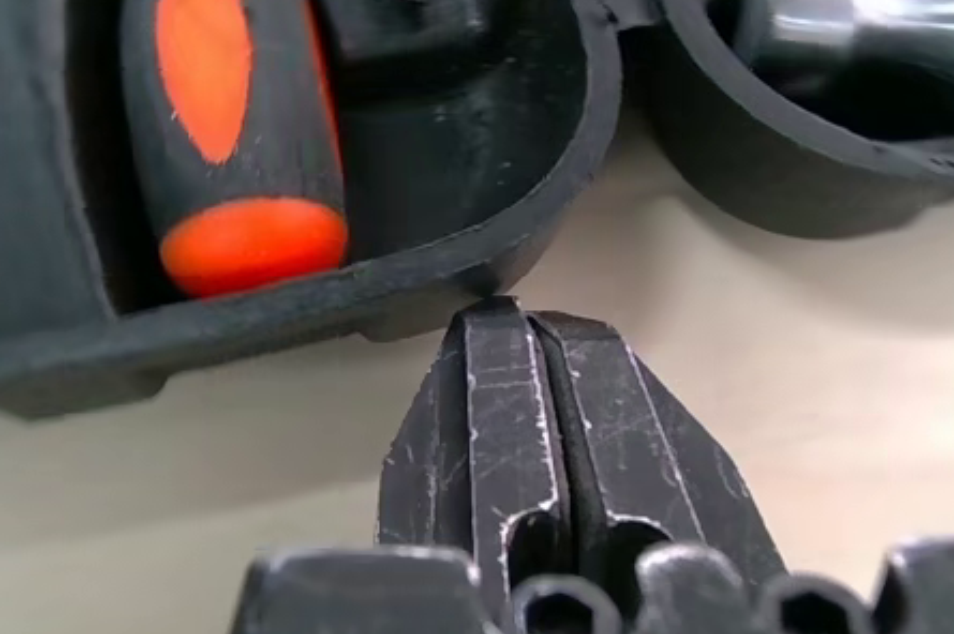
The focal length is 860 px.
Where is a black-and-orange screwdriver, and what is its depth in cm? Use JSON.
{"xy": [226, 84], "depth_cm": 10.5}
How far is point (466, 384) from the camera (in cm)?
7.9
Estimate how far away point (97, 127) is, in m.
0.11
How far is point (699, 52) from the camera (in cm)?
11.2
